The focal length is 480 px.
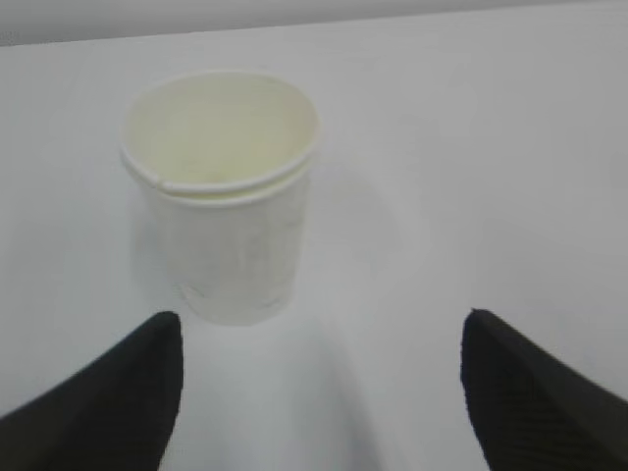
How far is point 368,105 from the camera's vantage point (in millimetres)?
360

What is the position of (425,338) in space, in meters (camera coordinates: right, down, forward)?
(0.050, 0.053, 0.217)

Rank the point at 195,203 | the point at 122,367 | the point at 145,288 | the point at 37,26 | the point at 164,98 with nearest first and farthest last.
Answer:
the point at 122,367 → the point at 195,203 → the point at 164,98 → the point at 145,288 → the point at 37,26

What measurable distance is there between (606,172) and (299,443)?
263 mm

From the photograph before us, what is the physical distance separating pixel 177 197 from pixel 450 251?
15.7cm

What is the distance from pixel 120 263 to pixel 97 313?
0.097 ft

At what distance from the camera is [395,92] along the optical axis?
37.7cm

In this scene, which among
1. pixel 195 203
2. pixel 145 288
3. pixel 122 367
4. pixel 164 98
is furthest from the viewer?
pixel 145 288

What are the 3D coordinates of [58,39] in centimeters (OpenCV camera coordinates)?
(-22.4, -15.7, 42.7)

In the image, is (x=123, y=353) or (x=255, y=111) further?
(x=255, y=111)

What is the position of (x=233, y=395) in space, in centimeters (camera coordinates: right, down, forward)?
(-3.2, 7.0, 19.3)

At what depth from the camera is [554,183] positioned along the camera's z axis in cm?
30.4

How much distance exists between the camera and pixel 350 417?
0.19 m

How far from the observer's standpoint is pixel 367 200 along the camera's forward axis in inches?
11.16

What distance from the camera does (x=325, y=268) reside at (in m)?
0.24

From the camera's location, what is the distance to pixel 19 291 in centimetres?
22.3

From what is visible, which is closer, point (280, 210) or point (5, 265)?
point (280, 210)

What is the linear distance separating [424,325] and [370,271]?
0.126ft

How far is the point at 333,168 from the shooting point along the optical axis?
303mm

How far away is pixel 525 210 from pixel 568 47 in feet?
0.83

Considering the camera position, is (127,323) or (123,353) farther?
(127,323)

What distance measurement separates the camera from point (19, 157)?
29.3 cm

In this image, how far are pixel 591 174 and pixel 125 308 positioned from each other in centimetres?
28.8
